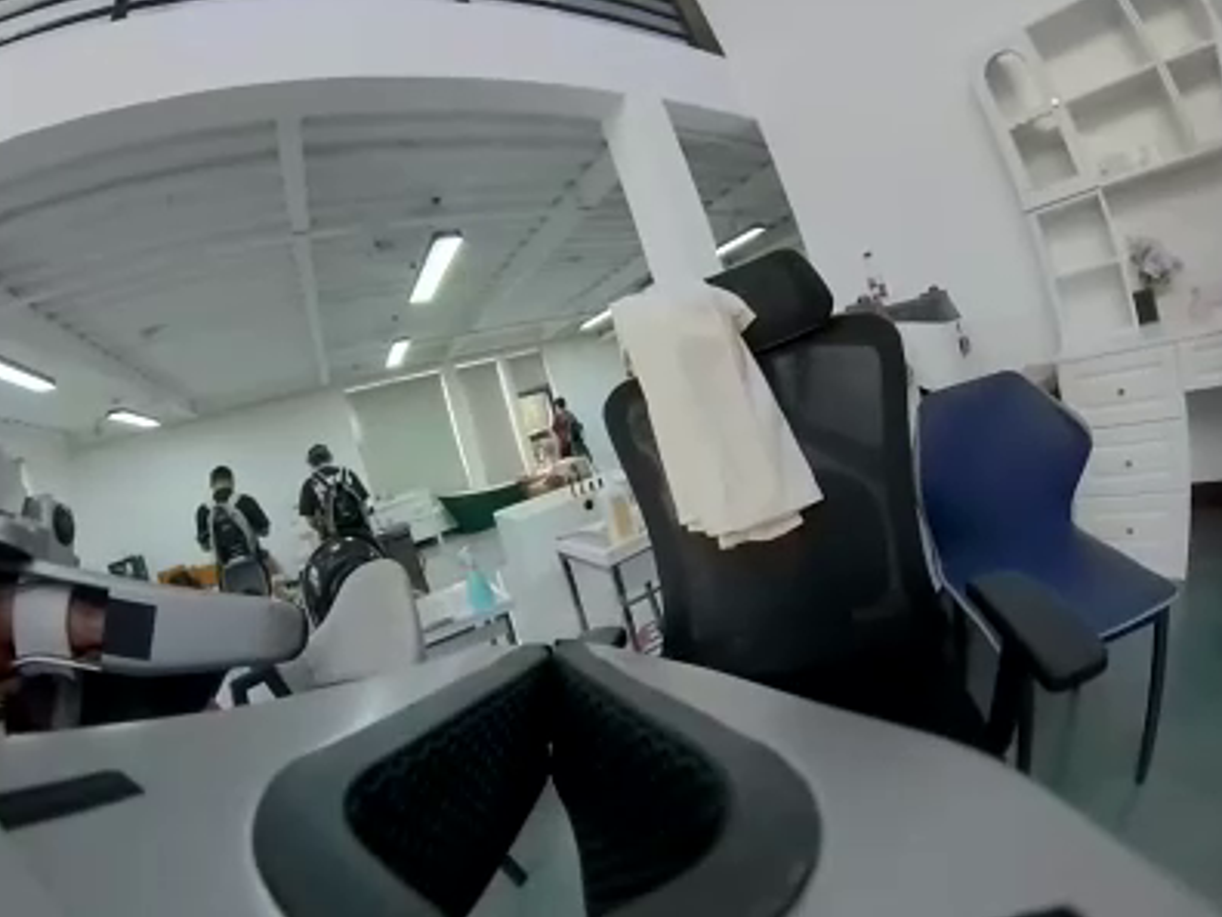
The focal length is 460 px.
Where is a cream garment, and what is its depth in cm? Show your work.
Location: (742, 480)
Edge pixels: (669, 296), (761, 538)
Size in the image = sqrt((761 - 669)^2 + (538 - 296)^2) = 259 px
True size ≈ 41.9 cm
Depth = focal length * true size / size in the image = 460 * 41.9 / 259 = 74.4 cm
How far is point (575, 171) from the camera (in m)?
2.93
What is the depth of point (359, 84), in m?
1.39
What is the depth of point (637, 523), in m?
1.67
